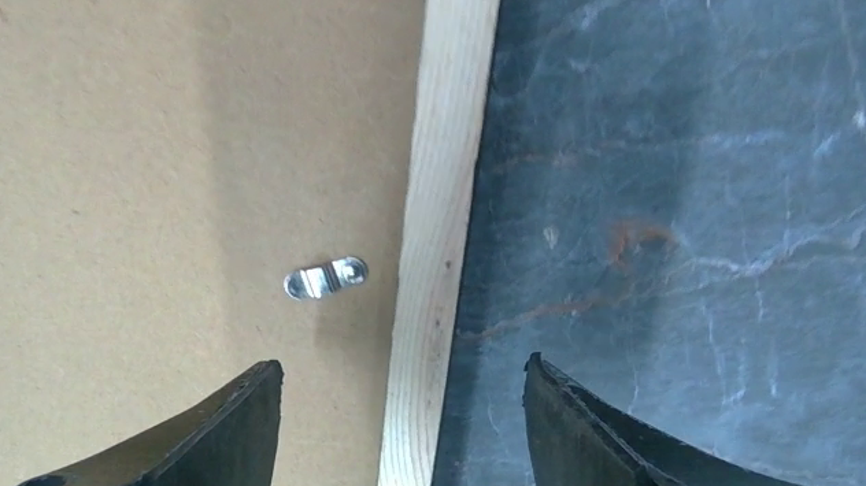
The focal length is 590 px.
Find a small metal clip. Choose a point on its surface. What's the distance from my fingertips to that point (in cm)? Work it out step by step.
Where the fingertips would meet: at (401, 372), depth ≈ 15.0 cm
Small metal clip: at (315, 282), depth ≈ 16.8 cm
Ahead = object depth - fingertip depth = 16.8 - 15.0 = 1.8 cm
Right of the fingertips ≈ -2.5 cm
Down from the fingertips ≈ -2.3 cm
Straight-line distance = sqrt(ahead^2 + right^2 + down^2) = sqrt(1.8^2 + (-2.5)^2 + (-2.3)^2) = 3.8 cm
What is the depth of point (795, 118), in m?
0.14
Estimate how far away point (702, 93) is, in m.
0.14
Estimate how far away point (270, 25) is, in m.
0.14
